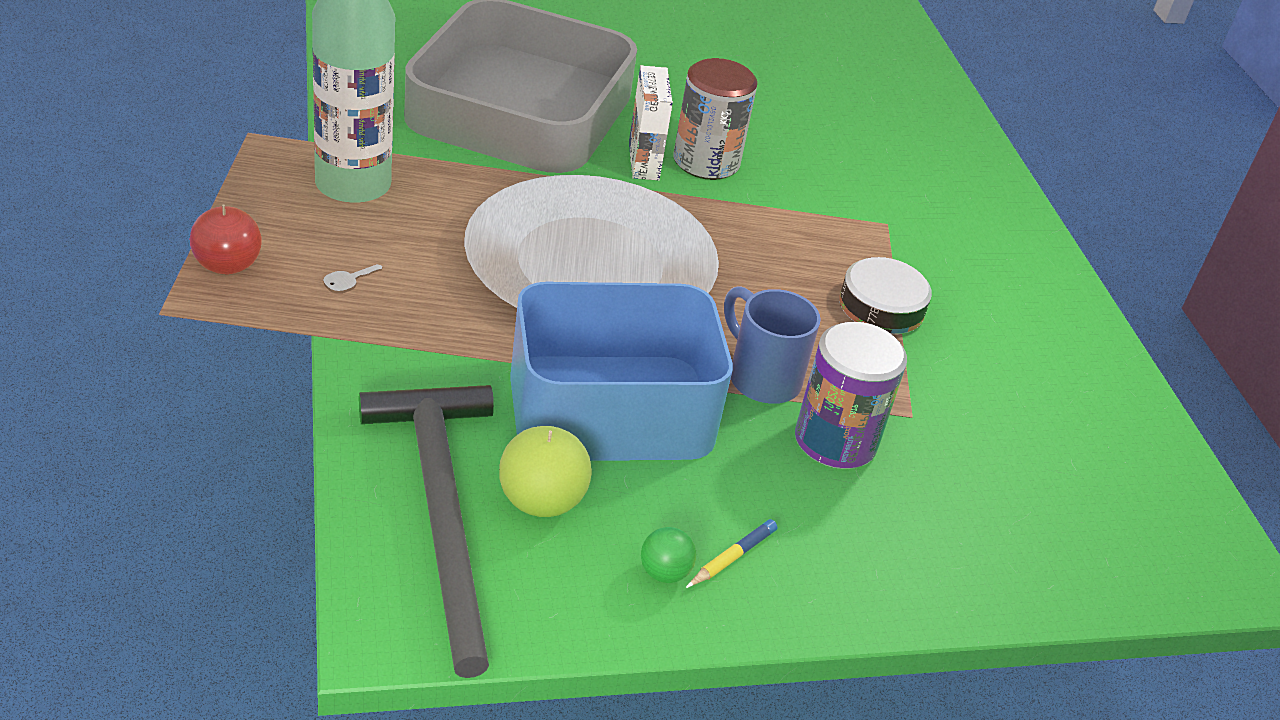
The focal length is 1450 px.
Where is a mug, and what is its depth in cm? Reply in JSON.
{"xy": [767, 353], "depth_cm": 126.3}
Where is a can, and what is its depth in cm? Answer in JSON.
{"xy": [850, 394], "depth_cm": 118.9}
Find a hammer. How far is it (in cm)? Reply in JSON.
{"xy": [442, 502], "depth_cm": 112.4}
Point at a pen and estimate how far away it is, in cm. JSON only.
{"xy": [734, 552], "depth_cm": 114.6}
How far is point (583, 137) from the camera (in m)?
1.518
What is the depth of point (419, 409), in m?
1.202
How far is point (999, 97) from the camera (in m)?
3.032
